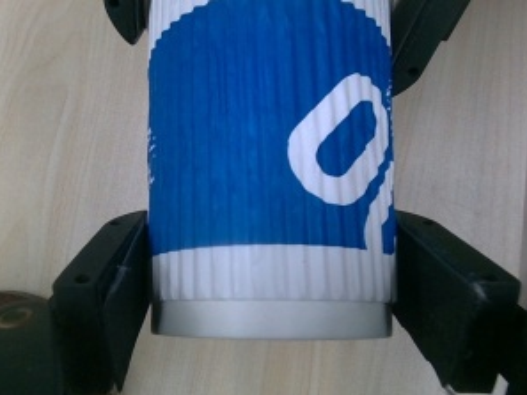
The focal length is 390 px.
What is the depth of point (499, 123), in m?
0.185
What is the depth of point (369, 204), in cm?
7.1
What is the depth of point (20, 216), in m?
0.192
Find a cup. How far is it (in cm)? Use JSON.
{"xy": [272, 160], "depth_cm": 6.7}
